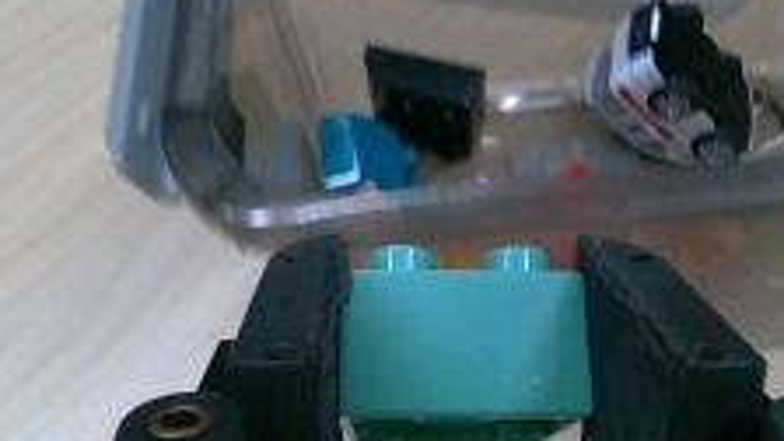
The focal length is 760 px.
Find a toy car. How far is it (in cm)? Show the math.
Position in the image: (666, 85)
Opposite edges: (629, 142), (720, 51)
Apparent span = √((720 - 629)² + (142 - 51)²) = 129 px
Actual span ≈ 4.5 cm
Distance from the camera = focal length · actual span / apparent span = 760 · 4.5 / 129 = 26.5 cm
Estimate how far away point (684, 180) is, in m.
0.142
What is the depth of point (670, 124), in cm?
27.0
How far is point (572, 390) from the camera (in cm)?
9.3
